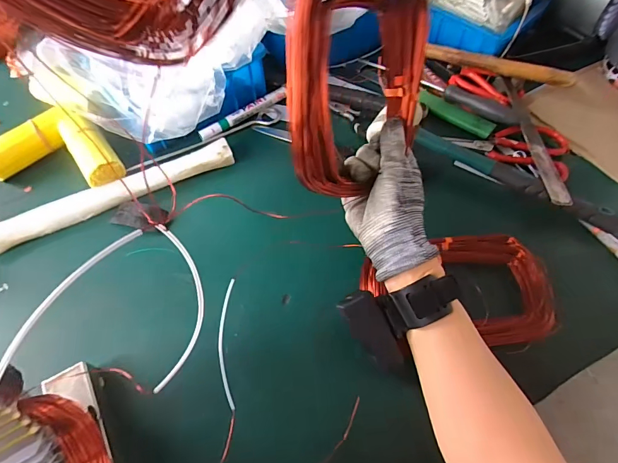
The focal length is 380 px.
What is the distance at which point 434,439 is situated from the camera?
0.310 m

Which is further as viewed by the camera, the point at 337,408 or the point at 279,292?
the point at 279,292

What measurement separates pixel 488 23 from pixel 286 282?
0.456 m

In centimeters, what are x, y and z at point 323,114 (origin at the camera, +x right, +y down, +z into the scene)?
(1.2, -9.3, 30.0)

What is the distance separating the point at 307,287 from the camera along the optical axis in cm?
39.7

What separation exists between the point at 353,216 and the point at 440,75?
329 millimetres

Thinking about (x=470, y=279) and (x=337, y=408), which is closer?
(x=337, y=408)

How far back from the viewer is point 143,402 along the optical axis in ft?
1.094

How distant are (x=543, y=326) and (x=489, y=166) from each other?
0.180 meters

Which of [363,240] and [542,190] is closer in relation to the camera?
[363,240]

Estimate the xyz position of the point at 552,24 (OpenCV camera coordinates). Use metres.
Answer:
(0.355, -0.302, 0.547)

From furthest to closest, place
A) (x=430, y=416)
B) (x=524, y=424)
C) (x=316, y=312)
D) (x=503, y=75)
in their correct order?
(x=503, y=75) → (x=316, y=312) → (x=430, y=416) → (x=524, y=424)

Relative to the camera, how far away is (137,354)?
0.377 metres

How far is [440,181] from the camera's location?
49.2 centimetres

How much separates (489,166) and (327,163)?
0.218 metres

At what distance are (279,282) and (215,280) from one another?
0.228 ft

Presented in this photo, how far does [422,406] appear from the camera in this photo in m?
0.318

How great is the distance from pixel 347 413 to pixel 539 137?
0.379 metres

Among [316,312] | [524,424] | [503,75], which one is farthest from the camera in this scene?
[503,75]

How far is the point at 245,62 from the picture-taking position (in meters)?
0.456

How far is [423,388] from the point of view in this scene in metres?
0.321

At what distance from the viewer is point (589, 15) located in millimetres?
505

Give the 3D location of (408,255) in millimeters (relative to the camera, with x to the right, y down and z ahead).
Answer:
(83, 20, 313)
